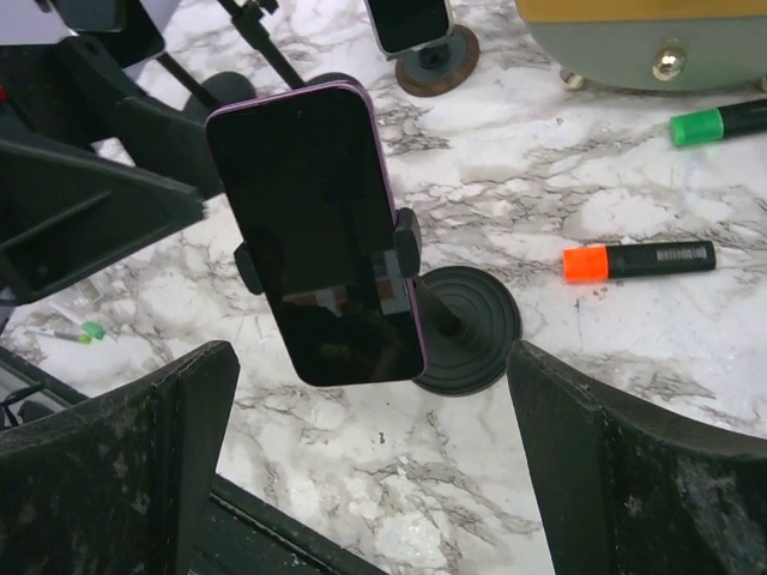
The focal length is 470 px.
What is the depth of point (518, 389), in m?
0.138
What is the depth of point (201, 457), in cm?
12.1
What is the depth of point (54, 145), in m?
0.179
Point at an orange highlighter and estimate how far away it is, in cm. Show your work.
Position in the image: (595, 262)
Endpoints: (638, 245), (640, 276)
Size in the image = sqrt((640 - 638)^2 + (276 - 245)^2) = 31 px
Real size ≈ 2.4 cm
Distance from the camera = focal length * real size / size in the image = 470 * 2.4 / 31 = 36.4 cm
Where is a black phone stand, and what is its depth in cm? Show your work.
Position in the image: (433, 71)
Endpoints: (400, 87), (479, 43)
Size in the image = sqrt((479 - 400)^2 + (87 - 43)^2) = 90 px
Real size ≈ 9.3 cm
Distance from the camera = focal length * real size / size in the image = 470 * 9.3 / 90 = 48.6 cm
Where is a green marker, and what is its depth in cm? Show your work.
Position in the image: (744, 119)
Endpoints: (716, 107), (722, 138)
Size in the image = sqrt((722 - 716)^2 + (138 - 107)^2) = 32 px
Real size ≈ 2.5 cm
Distance from the camera = focal length * real size / size in the image = 470 * 2.5 / 32 = 36.7 cm
